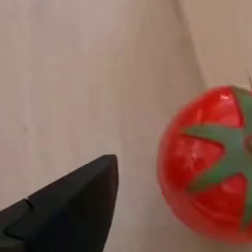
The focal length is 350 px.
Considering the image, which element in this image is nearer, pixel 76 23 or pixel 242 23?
pixel 242 23

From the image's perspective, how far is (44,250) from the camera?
71mm

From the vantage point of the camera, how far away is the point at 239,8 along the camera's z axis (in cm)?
16.8

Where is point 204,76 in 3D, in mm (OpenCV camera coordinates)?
(38, -23, 161)

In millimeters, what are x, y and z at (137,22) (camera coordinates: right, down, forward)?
(7, -53, 179)

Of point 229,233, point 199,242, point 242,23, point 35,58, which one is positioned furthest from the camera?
point 35,58

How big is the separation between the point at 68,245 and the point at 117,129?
0.288 ft

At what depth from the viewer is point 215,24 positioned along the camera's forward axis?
0.552 ft

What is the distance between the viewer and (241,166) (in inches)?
3.89

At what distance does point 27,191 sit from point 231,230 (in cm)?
9.7

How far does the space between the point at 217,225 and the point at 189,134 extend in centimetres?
2.9

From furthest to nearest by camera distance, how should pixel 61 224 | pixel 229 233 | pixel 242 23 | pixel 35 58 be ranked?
1. pixel 35 58
2. pixel 242 23
3. pixel 229 233
4. pixel 61 224

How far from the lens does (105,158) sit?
106 mm

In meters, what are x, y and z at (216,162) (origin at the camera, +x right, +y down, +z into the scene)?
(0.027, 0.011, 0.101)

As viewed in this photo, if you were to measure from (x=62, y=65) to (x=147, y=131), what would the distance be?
56 mm

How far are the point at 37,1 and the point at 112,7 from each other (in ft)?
0.134

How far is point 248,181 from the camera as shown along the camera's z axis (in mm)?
98

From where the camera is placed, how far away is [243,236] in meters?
0.103

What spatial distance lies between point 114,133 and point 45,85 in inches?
1.70

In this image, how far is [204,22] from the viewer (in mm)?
170

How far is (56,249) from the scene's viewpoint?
7.5 cm

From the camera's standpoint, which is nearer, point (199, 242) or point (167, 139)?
point (167, 139)

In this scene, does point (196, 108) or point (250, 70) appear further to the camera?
point (250, 70)
